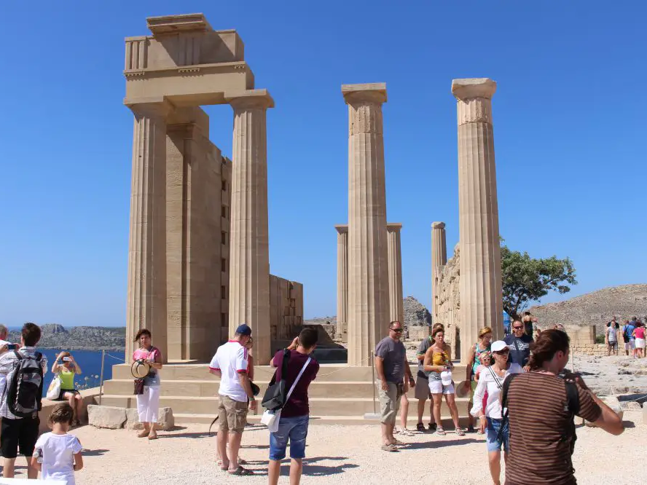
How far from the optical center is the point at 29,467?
6792mm

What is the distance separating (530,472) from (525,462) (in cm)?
7

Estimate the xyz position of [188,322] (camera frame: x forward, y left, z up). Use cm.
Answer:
(1706, 388, -229)

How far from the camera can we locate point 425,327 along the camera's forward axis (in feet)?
149

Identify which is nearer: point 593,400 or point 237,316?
point 593,400

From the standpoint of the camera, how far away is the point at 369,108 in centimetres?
1522

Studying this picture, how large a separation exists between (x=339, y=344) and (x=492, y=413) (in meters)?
19.6

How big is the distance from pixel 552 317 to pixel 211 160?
4769 centimetres

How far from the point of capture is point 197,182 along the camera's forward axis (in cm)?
1766

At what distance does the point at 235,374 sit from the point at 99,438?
14.1ft

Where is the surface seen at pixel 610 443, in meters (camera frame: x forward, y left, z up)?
(10.30, -4.91, -3.43)

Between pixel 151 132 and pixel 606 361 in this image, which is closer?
pixel 151 132

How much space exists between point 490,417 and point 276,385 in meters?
2.54

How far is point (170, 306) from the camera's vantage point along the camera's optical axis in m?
17.2

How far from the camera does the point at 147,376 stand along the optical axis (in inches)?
426

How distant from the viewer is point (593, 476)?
327 inches

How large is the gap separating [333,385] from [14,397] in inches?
318

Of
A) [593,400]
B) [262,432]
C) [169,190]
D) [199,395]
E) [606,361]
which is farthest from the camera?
[606,361]

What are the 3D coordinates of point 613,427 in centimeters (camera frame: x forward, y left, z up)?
(404, -194, -124)

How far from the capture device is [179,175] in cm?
1749

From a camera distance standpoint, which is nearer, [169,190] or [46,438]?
[46,438]

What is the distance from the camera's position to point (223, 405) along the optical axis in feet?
27.9

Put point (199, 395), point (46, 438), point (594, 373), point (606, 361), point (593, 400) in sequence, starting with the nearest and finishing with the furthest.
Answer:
point (593, 400) → point (46, 438) → point (199, 395) → point (594, 373) → point (606, 361)
